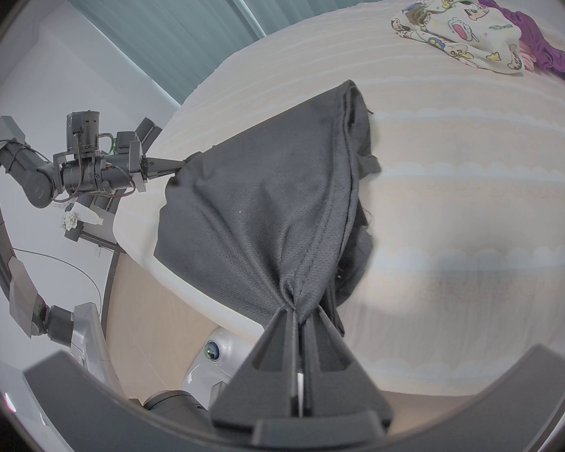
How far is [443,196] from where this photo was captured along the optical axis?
97 mm

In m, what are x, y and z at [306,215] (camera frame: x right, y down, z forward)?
(0.018, -0.008, 0.129)

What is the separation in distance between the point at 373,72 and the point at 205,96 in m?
0.680

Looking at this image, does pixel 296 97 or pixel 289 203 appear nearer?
pixel 289 203

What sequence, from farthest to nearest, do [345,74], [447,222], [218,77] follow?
[218,77] > [345,74] > [447,222]

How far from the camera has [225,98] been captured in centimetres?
41.0

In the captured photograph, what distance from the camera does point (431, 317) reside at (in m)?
0.079

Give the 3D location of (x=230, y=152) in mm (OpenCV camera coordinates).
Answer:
(-68, -93, 204)

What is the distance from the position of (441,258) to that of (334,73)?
1.010ft

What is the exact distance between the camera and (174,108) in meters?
1.798

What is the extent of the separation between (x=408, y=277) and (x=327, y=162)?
10.7 centimetres

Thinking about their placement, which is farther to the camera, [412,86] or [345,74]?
[345,74]

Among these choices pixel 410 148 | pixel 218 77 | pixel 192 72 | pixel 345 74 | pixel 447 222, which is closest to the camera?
pixel 447 222

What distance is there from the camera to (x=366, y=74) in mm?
179

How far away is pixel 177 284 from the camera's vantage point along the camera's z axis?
0.714 feet

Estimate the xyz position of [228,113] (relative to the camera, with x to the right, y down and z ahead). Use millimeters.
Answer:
(-129, -256, 341)

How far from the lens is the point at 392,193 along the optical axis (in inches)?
4.71

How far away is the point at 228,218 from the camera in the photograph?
160 millimetres

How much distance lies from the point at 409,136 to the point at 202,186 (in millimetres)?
239

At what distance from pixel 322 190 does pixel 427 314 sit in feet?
0.375

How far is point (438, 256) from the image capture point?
0.088 m

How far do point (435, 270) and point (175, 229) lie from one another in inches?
10.62

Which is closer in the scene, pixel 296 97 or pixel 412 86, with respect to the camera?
pixel 412 86
